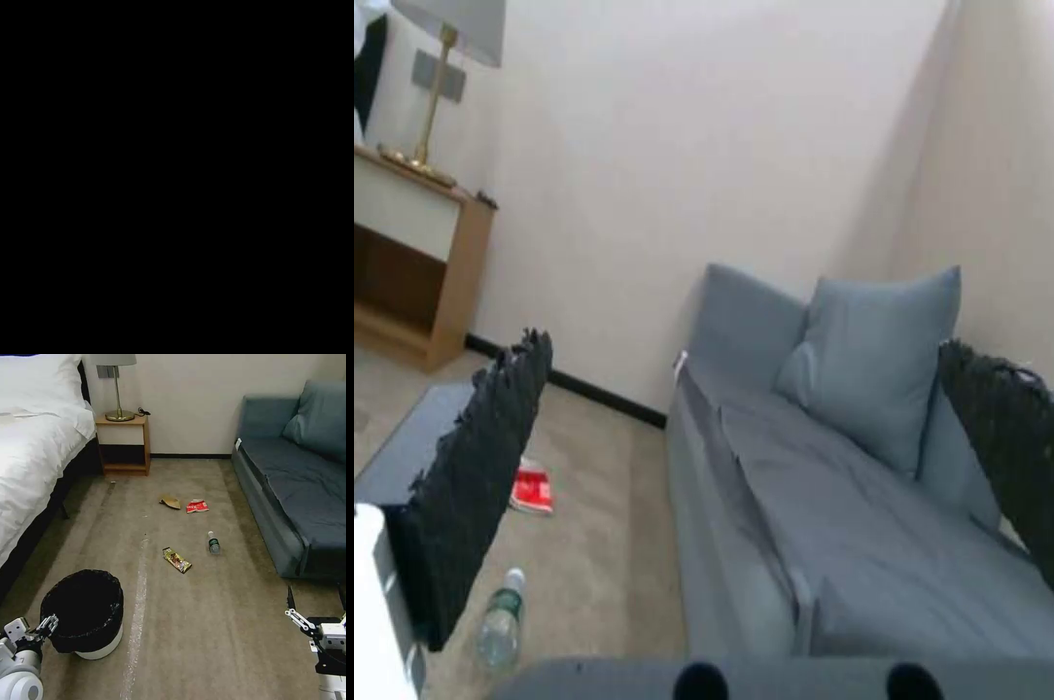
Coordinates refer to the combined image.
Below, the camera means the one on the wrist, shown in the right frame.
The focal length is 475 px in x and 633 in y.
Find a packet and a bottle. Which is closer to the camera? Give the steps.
Packet: pixel (531, 488), depth ≈ 110.9 cm
Bottle: pixel (501, 622), depth ≈ 68.2 cm
Depths: 68.2 < 110.9
Answer: bottle
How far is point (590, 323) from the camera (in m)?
1.937
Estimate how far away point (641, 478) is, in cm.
150.8
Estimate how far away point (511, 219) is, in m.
1.860
